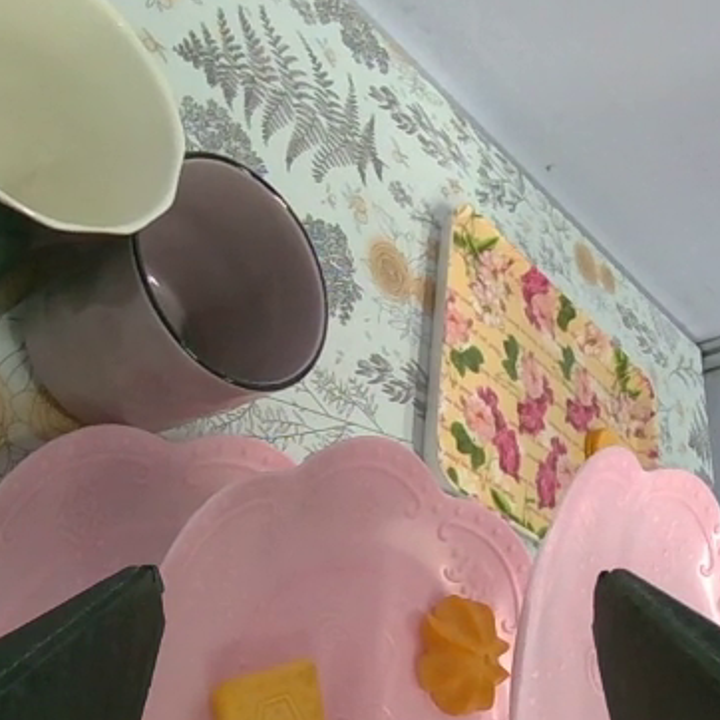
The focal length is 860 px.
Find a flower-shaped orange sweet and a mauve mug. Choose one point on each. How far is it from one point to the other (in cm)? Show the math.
Flower-shaped orange sweet: at (460, 675), depth ≈ 29.9 cm
Mauve mug: at (209, 323), depth ≈ 36.8 cm
Difference across the image ≈ 17.0 cm
Depth difference = 36.8 − 29.9 = 6.9 cm
Total distance = √(difference across the image² + depth difference²) = √(17.0² + 6.9²) = 18.3 cm
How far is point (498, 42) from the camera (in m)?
0.609
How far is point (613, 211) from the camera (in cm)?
77.6
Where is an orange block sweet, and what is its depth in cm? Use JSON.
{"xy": [267, 705], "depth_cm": 24.1}
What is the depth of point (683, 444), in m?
0.833
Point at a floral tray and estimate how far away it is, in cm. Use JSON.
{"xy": [538, 382], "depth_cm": 62.5}
